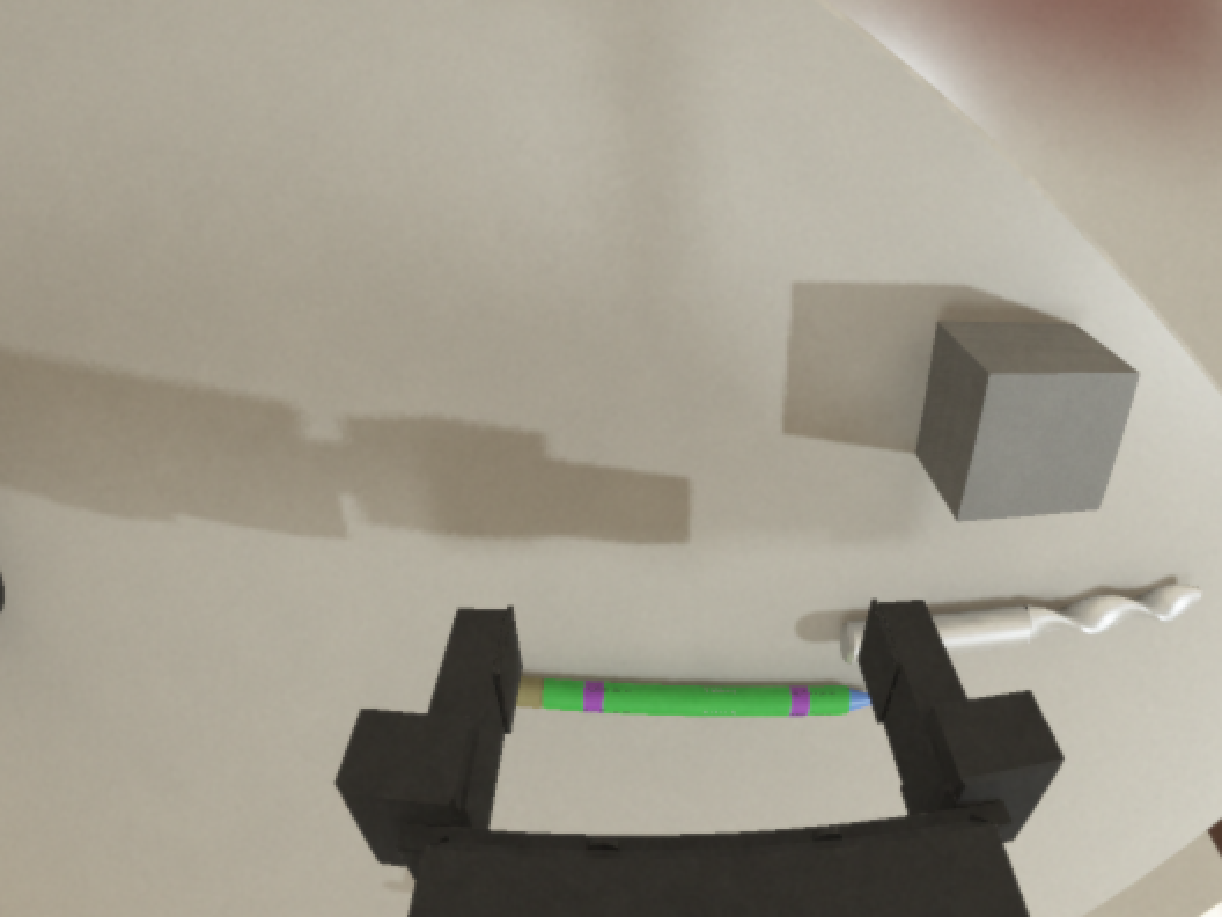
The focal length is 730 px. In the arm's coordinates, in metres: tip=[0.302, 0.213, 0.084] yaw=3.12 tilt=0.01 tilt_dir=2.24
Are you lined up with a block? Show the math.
Block: at (1021, 417)
Going straight down, the gripper lands at: (684, 534)
Offset right in the image ≈ 0.068 m
Offset up in the image ≈ 0.048 m
Image right, in the arm's axes = (cos(yaw), sin(yaw)) = (cos(3.12), sin(3.12)) = (-1.000, 0.022)
Image up, in the arm's axes = (-sin(yaw), cos(yaw)) = (-0.022, -1.000)
Move = offset right × image right + offset up × image up = 0.068 × (-1.000, 0.022) + 0.048 × (-0.022, -1.000) = (-0.069, -0.047) m
New position = tip + move = (0.302, 0.213) + (-0.069, -0.047) = (0.233, 0.166) m
Distance to move = √((-0.069)² + (-0.047)²) = 0.083 m
Lined up (within 0.02 m)? 0.083 ≥ 0.02, so no
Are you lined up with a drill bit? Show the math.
Drill bit: at (1035, 619)
Going straight down, the gripper lands at: (684, 534)
Offset right in the image ≈ 0.108 m
Offset up in the image ≈ -0.034 m
Image right, in the arm's axes = (cos(yaw), sin(yaw)) = (cos(3.12), sin(3.12)) = (-1.000, 0.022)
Image up, in the arm's axes = (-sin(yaw), cos(yaw)) = (-0.022, -1.000)
Move = offset right × image right + offset up × image up = 0.108 × (-1.000, 0.022) + (-0.034) × (-0.022, -1.000) = (-0.107, 0.036) m
New position = tip + move = (0.302, 0.213) + (-0.107, 0.036) = (0.195, 0.249) m
Distance to move = √((-0.107)² + 0.036²) = 0.113 m
Lined up (within 0.02 m)? 0.113 ≥ 0.02, so no
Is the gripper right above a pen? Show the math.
Pen: at (688, 698)
Going straight down, the gripper lands at: (684, 534)
Offset right in the image ≈ 0.002 m
Offset up in the image ≈ -0.056 m
Image right, in the arm's axes = (cos(yaw), sin(yaw)) = (cos(3.12), sin(3.12)) = (-1.000, 0.022)
Image up, in the arm's axes = (-sin(yaw), cos(yaw)) = (-0.022, -1.000)
Move = offset right × image right + offset up × image up = 0.002 × (-1.000, 0.022) + (-0.056) × (-0.022, -1.000) = (-0.001, 0.056) m
New position = tip + move = (0.302, 0.213) + (-0.001, 0.056) = (0.301, 0.269) m
Distance to move = √((-0.001)² + 0.056²) = 0.056 m
Lined up (within 0.02 m)? 0.056 ≥ 0.02, so no
